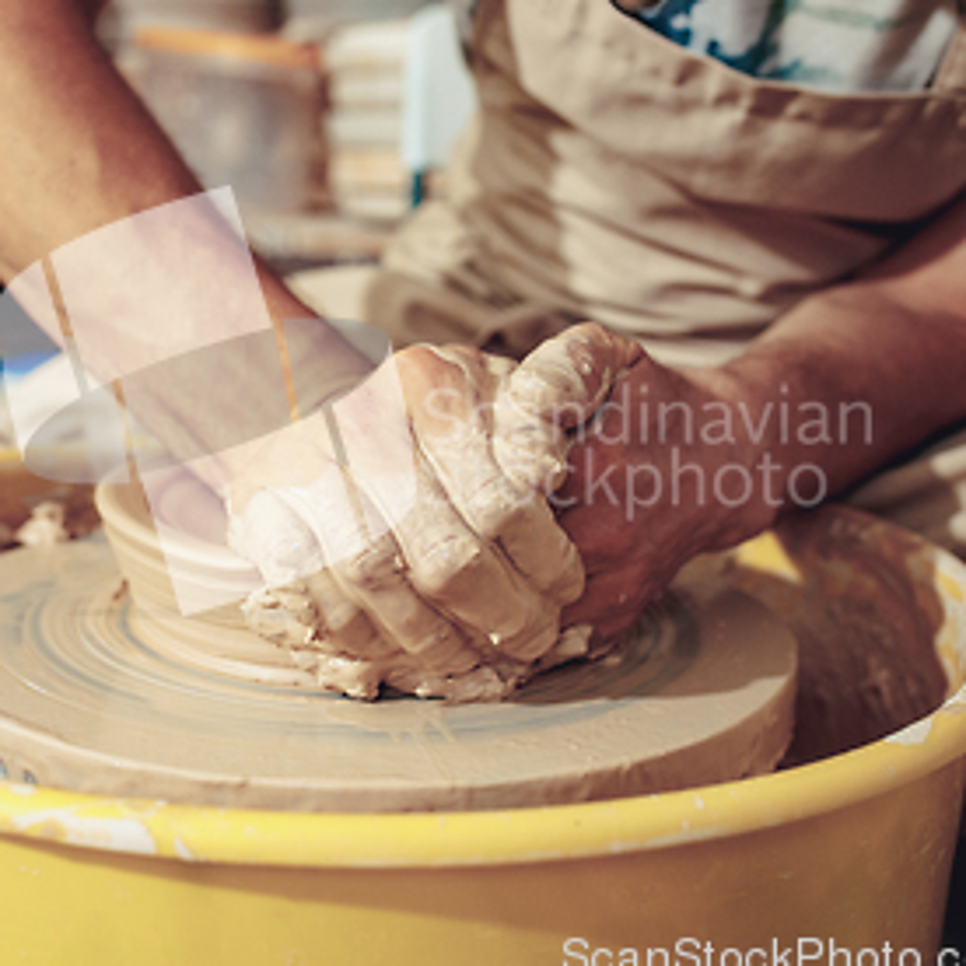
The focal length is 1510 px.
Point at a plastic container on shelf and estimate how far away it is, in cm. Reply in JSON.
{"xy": [239, 110], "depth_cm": 154.6}
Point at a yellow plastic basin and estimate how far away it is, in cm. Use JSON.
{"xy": [320, 876], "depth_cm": 47.4}
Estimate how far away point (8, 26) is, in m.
0.662
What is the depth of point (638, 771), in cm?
54.1
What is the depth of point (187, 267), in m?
0.633
